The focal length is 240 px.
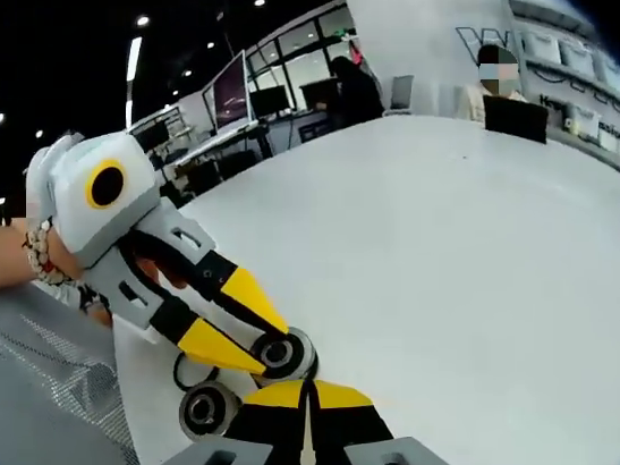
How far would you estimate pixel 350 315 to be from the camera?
0.158 meters

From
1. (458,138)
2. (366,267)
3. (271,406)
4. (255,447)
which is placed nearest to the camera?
(255,447)

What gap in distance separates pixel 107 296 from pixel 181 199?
3552 millimetres

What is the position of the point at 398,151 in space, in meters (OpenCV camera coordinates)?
(0.182, -0.173, 0.458)

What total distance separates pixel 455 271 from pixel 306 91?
11.795 ft

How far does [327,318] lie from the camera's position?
0.530 ft

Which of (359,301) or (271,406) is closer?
(271,406)

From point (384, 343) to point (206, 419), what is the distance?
117mm

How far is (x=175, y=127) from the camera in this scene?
429.0cm

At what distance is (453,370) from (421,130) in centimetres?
68.8

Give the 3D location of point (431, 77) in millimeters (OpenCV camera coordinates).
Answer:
(1060, -1419, 1612)

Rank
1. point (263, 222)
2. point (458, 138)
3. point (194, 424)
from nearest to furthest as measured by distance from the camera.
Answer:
point (194, 424)
point (263, 222)
point (458, 138)

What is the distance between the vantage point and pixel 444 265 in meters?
0.172

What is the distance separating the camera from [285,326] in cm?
13.3

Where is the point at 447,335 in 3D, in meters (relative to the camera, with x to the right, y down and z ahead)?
(0.087, 0.062, 0.123)

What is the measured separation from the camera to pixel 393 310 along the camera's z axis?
152mm

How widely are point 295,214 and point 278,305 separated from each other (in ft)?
0.498

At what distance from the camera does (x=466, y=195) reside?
25.7 centimetres

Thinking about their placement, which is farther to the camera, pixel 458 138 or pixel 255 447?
pixel 458 138

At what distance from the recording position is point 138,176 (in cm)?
10.8

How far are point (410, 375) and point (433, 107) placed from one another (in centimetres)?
232.9

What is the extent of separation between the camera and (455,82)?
152.2cm
